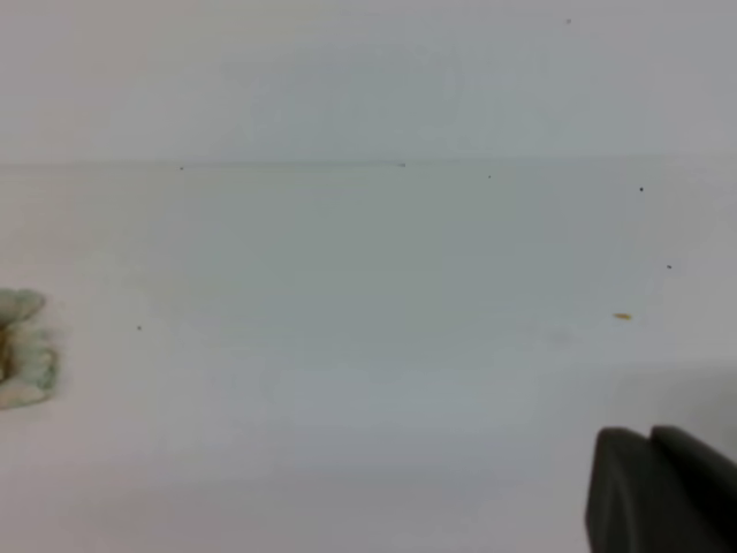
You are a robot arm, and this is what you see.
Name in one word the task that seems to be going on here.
Wiping

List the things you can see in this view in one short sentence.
A pale surface with small dark specks and a little yellowish-brown bit, a crumpled cloth-like item at the left edge, and dark gripper fingers at the lower right.

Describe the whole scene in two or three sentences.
The camera looks at a mostly bare, whitish surface dotted with a few tiny dark specks and one small yellowish-brown bit. A crumpled, pale greenish cloth-like item with some brown on it is partly in view at the left edge. The dark tips of a gripper show in the lower right corner.

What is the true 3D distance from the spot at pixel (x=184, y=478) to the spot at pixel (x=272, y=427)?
0.050 metres

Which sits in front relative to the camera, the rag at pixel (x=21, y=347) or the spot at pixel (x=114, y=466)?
the spot at pixel (x=114, y=466)

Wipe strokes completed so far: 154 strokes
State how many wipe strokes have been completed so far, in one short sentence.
So far, 154 strokes have been completed.

